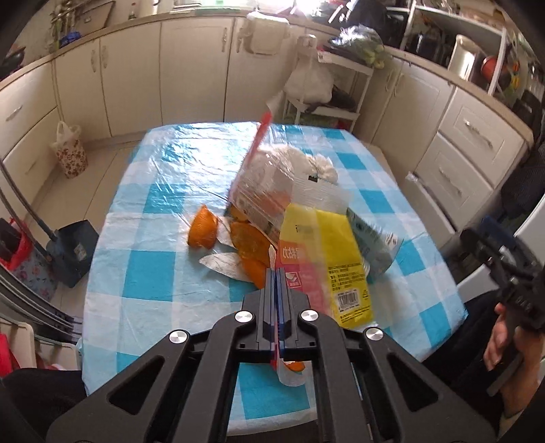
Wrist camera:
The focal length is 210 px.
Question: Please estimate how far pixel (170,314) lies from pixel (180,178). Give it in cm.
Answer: Approximately 19.6 centimetres.

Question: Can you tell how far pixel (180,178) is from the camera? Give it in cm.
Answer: Approximately 28.4 centimetres.

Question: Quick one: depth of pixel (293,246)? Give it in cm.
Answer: Approximately 14.7 centimetres.

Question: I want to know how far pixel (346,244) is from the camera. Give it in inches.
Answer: Approximately 6.3 inches.

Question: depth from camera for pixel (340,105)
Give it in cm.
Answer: Approximately 92.5 centimetres.

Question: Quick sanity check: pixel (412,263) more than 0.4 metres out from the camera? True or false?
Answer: False.

